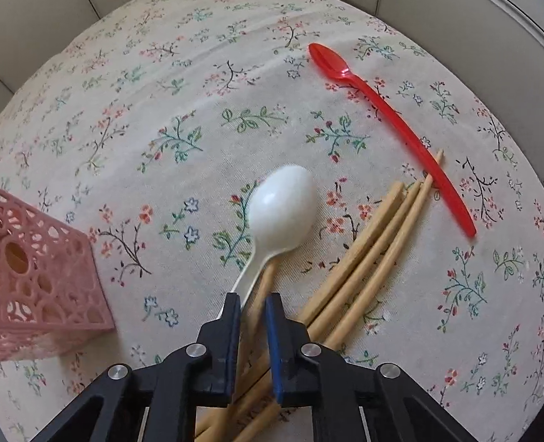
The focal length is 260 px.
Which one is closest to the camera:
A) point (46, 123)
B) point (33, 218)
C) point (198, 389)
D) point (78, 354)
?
point (198, 389)

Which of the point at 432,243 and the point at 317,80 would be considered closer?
the point at 432,243

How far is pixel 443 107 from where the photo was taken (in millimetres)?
172

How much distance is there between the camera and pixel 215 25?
8.96 inches

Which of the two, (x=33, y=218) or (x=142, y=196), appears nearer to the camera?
(x=33, y=218)

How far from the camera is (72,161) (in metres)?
0.174

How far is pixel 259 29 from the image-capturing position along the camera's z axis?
0.217 meters

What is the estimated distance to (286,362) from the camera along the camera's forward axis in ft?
0.243

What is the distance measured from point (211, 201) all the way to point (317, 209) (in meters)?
0.062

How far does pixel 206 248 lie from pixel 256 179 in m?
0.050

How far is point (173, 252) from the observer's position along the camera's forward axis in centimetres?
14.0

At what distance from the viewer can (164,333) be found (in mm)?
124

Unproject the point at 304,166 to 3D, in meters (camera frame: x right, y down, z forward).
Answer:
(0.020, -0.033, 0.155)

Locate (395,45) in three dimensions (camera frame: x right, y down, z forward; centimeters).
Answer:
(13.0, -18.2, 19.8)

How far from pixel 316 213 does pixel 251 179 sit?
43 millimetres

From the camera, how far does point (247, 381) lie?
114 millimetres

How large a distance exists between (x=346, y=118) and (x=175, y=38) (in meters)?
0.219

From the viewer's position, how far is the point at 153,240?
0.467 ft

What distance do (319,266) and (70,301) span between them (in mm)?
135

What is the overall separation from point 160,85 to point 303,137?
14.3cm

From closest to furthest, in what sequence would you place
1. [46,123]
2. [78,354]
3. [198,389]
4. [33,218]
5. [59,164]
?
[198,389] → [33,218] → [78,354] → [59,164] → [46,123]

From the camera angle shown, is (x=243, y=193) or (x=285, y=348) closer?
(x=285, y=348)

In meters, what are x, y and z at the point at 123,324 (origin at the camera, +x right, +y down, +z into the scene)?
(-0.088, 0.061, 0.126)
